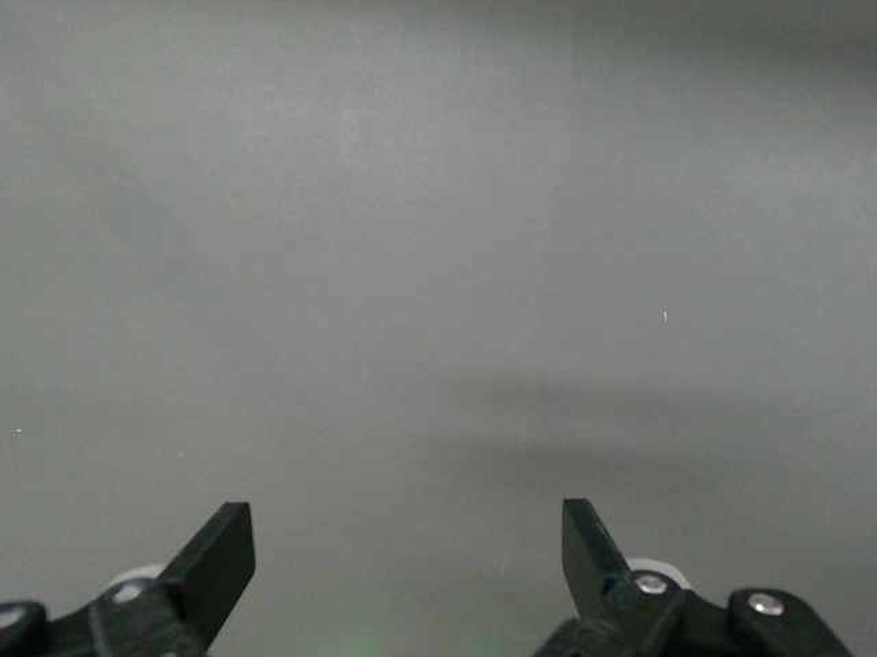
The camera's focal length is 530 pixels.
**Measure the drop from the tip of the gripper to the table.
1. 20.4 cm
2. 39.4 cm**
2. 39.4 cm

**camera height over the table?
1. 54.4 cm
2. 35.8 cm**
1. 54.4 cm

